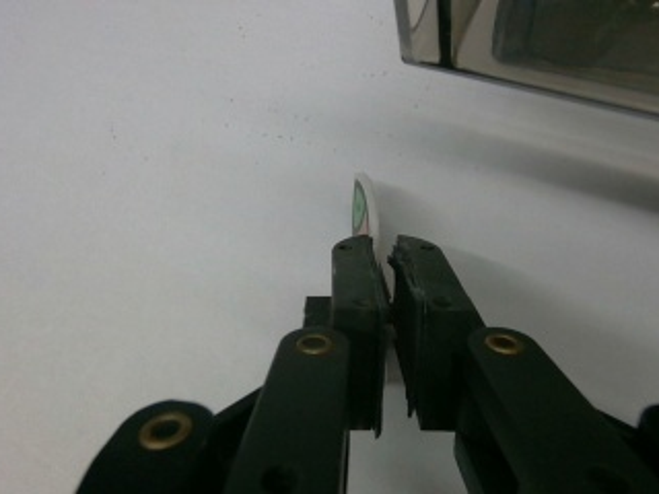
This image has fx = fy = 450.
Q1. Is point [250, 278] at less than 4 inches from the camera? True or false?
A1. false

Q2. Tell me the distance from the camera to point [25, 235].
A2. Point [25, 235] sits about 6.3 inches away.

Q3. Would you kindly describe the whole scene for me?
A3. A black two-fingered gripper reaches up from the bottom of the view over a pale surface with a few small specks on it. At its fingertips is a small, thin white item with some green on it. Part of a see-through, smoky-looking container is visible in the top right corner.

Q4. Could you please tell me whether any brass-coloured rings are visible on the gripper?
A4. Yes, there are brass-coloured rings on the gripper's joints.

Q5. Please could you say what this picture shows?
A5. It shows a black gripper with a small white and green item at its fingertips, on a pale surface near a transparent container.

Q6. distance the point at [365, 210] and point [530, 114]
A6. Roughly 2.5 inches.

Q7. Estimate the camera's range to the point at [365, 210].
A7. 4.3 inches from the camera.

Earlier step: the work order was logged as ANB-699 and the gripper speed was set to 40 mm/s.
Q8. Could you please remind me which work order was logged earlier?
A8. Work order ANB-699.

